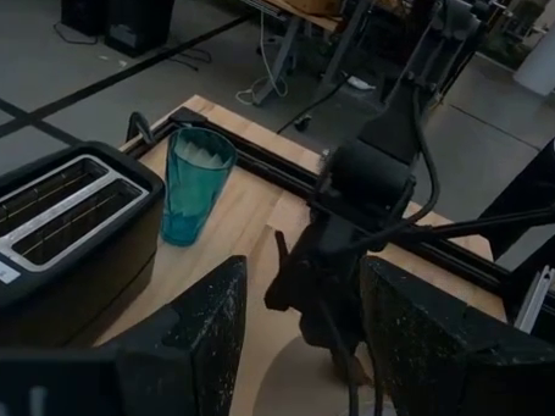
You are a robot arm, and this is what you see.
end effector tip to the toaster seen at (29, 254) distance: 29.9 cm
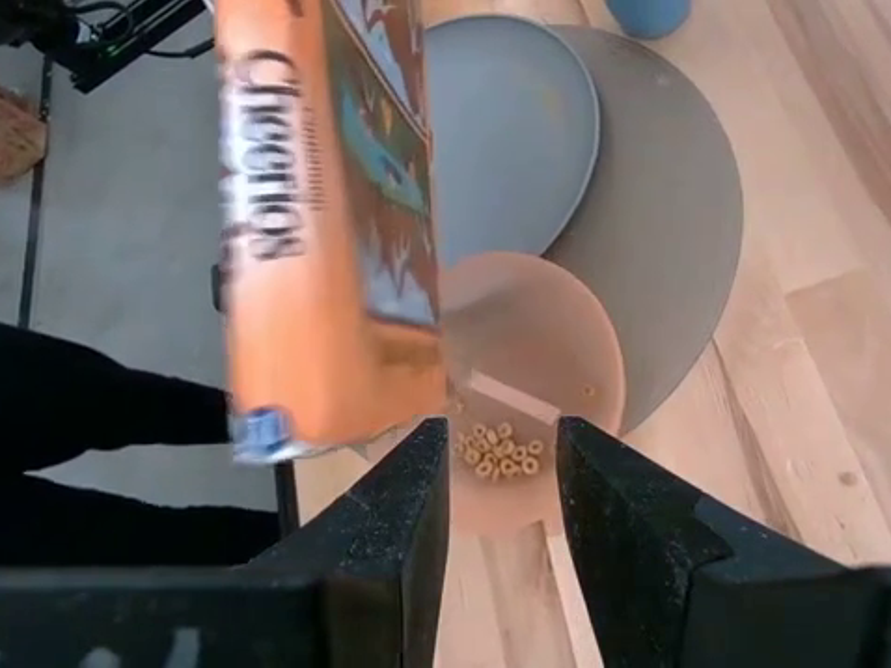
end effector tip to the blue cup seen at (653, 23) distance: 43.1 cm
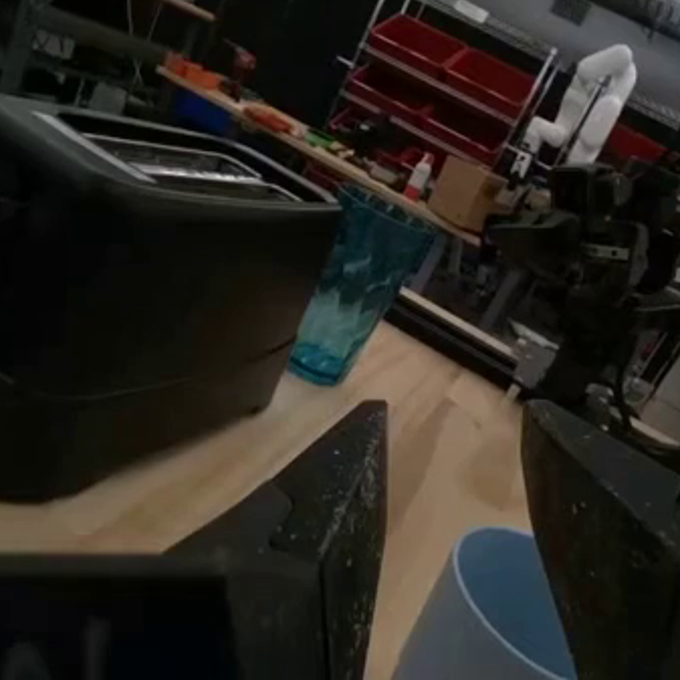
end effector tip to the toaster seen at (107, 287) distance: 22.4 cm
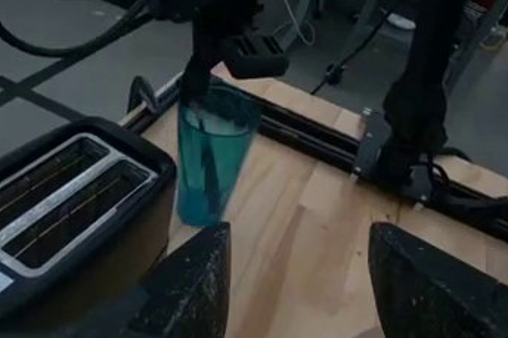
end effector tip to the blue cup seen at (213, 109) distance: 43.1 cm
